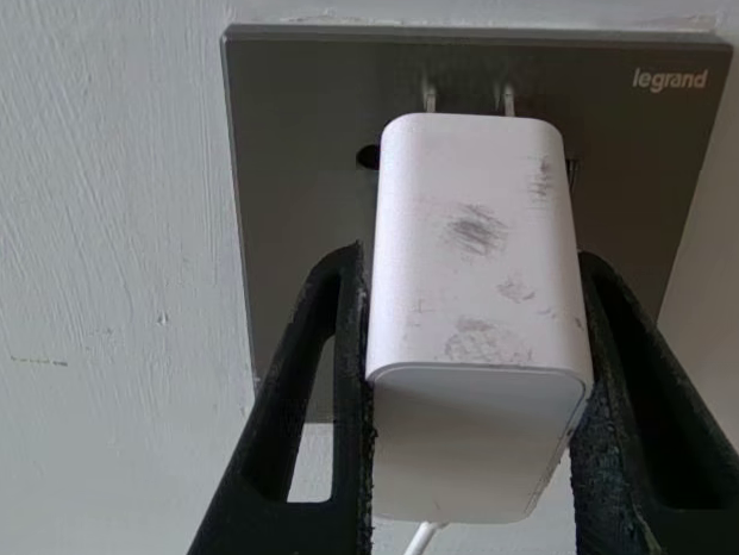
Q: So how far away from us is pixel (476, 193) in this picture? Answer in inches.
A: 4.3
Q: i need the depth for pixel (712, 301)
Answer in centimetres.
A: 16.6
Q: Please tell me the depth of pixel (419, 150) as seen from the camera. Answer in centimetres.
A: 11.4
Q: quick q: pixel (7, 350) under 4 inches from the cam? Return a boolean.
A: false
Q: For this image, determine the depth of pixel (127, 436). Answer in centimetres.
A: 18.7
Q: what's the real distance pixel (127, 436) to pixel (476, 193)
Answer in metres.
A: 0.118
